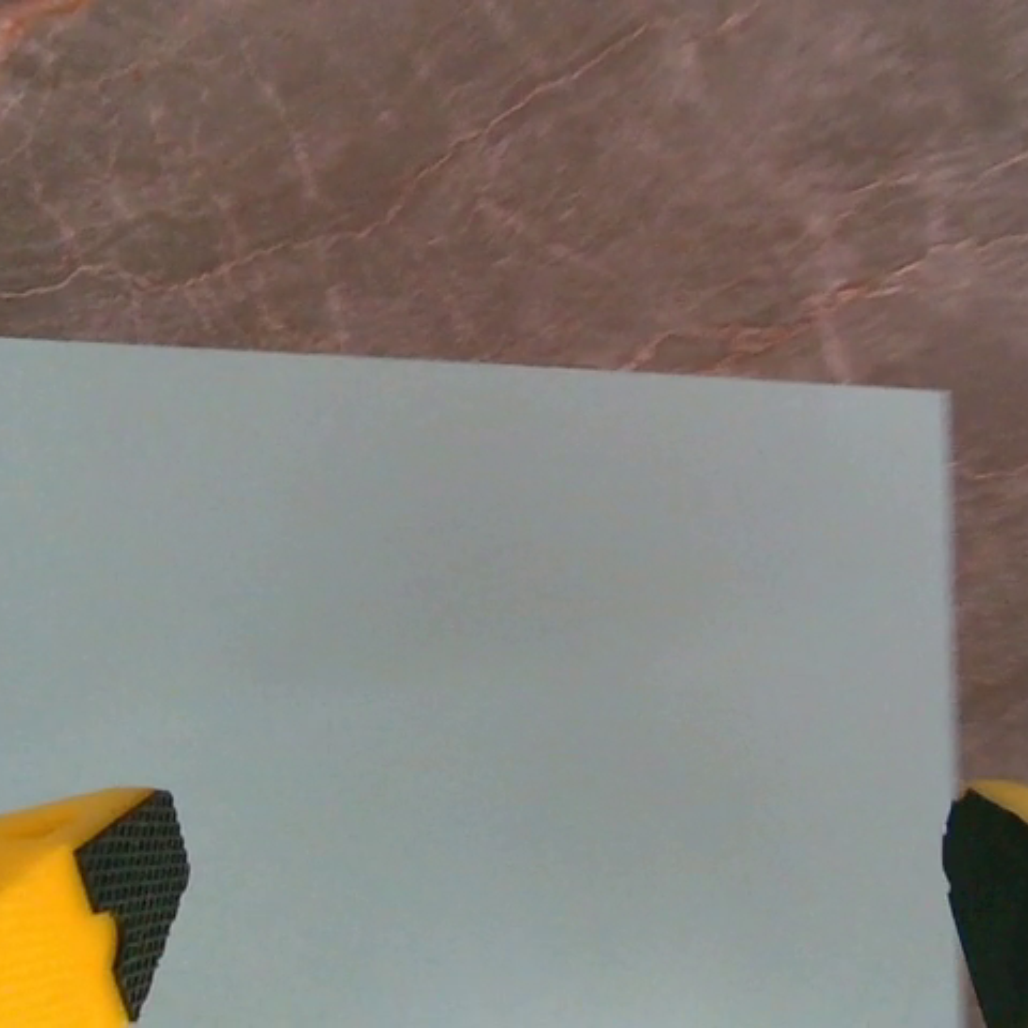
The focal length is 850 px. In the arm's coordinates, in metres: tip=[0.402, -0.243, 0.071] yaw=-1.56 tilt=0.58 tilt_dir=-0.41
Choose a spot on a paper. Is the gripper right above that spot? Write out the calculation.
Paper: at (532, 686)
Where the gripper would land: (467, 736)
Gap right in the picture ≈ 0.012 m
Gap up in the picture ≈ 0.008 m
Picture right, in the arm's axes = (cos(yaw), sin(yaw)) = (cos(-1.56), sin(-1.56)) = (0.011, -1.000)
Picture up, in the arm's axes = (-sin(yaw), cos(yaw)) = (1.000, 0.011)
Move = gap right · picture right + gap up · picture up = 0.012 · (0.011, -1.000) + 0.008 · (1.000, 0.011) = (0.008, -0.012) m
Target = tip + move = (0.402, -0.243) + (0.008, -0.012) = (0.410, -0.255) m
Distance to move = √(0.008² + (-0.012)²) = 0.014 m
Lined up (within 0.02 m)? 0.014 < 0.02, so yes
